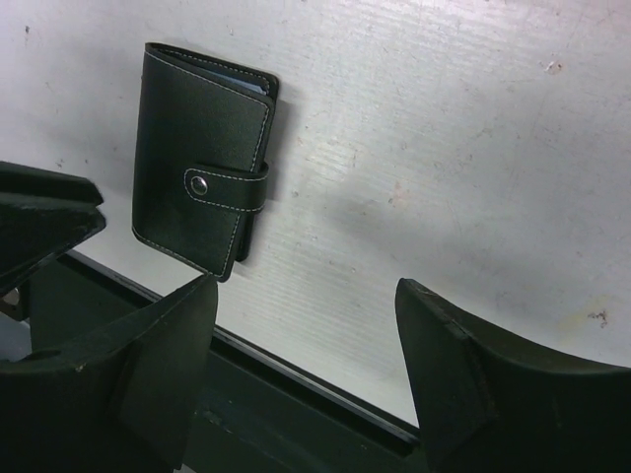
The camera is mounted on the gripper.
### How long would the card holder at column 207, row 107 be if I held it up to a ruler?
It comes to about 10.7 centimeters.

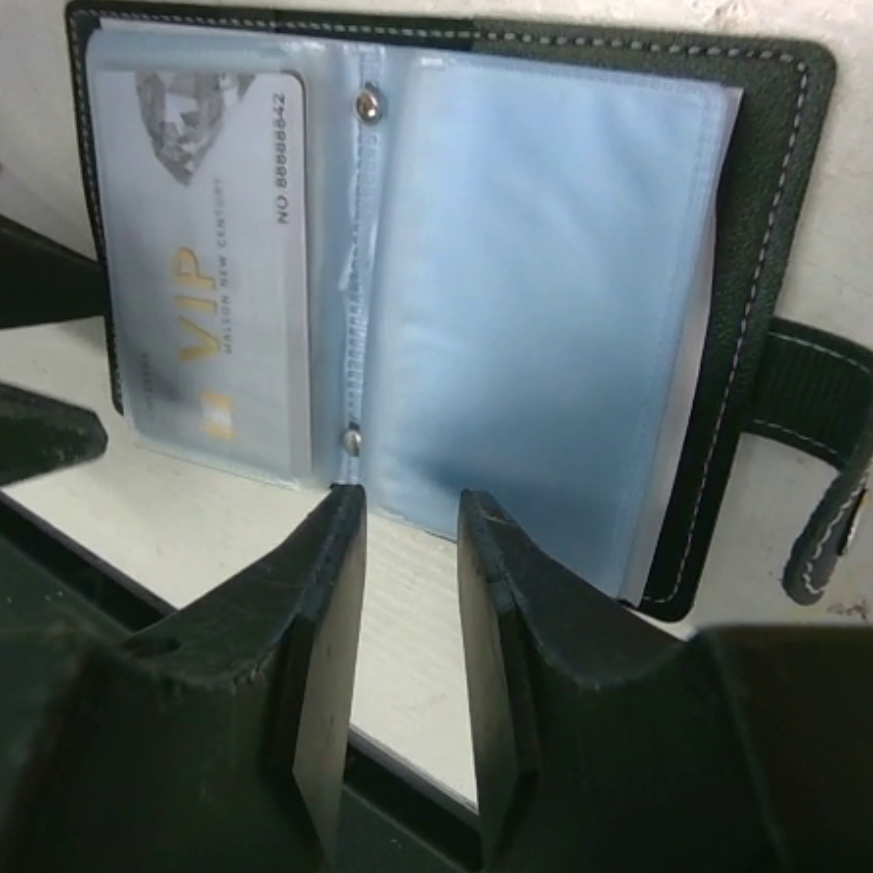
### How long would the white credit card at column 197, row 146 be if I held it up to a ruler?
It comes to about 9.0 centimeters.

